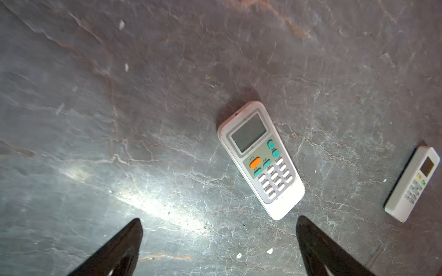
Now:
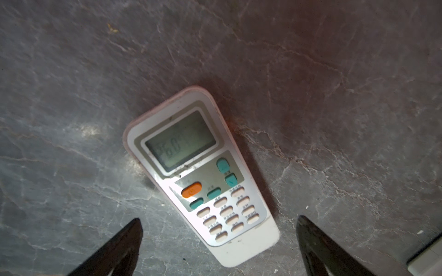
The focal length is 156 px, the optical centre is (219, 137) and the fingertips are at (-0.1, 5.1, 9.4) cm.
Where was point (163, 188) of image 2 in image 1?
[239, 164]
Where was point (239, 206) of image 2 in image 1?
[280, 170]
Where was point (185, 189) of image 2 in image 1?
[252, 162]
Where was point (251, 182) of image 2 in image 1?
[286, 153]
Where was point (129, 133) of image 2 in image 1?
[222, 130]
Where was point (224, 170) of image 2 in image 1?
[271, 147]
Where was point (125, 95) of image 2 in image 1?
[212, 111]
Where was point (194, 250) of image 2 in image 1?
[250, 216]
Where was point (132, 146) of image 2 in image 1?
[225, 138]
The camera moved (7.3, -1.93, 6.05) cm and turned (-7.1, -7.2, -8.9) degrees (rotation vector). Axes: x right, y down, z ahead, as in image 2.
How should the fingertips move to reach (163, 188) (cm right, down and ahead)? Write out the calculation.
Same point in image 1: (239, 164)
Lens distortion: small
With the camera's turn undone = (239, 164) rotated by (7.1, 7.2, 8.9) degrees = (256, 149)
Disparity in x = 256 − 163 = 93 px
Pixels from centre = 256 − 219 = 37 px
Depth = (focal length × move right − pixels from centre × move ahead) ÷ disparity = (156 × 7.3 − 37 × 6.05) ÷ 93 = (1138.8 − 223.85) ÷ 93 = 914.95 ÷ 93 = 9.8 cm
Right of the camera = (x − centre x) × depth ÷ focal length = (163 − 219) × 9.8 ÷ 156 = -3.5 cm
Down from the camera = (y − centre y) × depth ÷ focal length = (188 − 137) × 9.8 ÷ 156 = 3.2 cm
From the fingertips = (right, down, depth) − fingertips = (-3.5, 3.2, 9.8) − (-0.1, 5.1, 9.4) = (-3.4, -1.9, 0.4) cm
Is that point where the fingertips would close? maybe
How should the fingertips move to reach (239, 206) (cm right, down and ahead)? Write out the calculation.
Same point in image 1: (280, 170)
Lens distortion: small
With the camera's turn undone = (280, 170) rotated by (7.1, 7.2, 8.9) degrees = (297, 162)
Disparity in x = 297 − 239 = 58 px
Pixels from centre = 297 − 219 = 78 px
Depth = (focal length × move right − pixels from centre × move ahead) ÷ disparity = (156 × 7.3 − 78 × 6.05) ÷ 58 = (1138.8 − 471.9) ÷ 58 = 666.9 ÷ 58 = 11.5 cm
Right of the camera ≈ 1.5 cm
Down from the camera ≈ 4.8 cm
From the fingertips = (right, down, depth) − fingertips = (1.5, 4.8, 11.5) − (-0.1, 5.1, 9.4) = (1.6, -0.3, 2.1) cm
Is that point where the fingertips would close? no
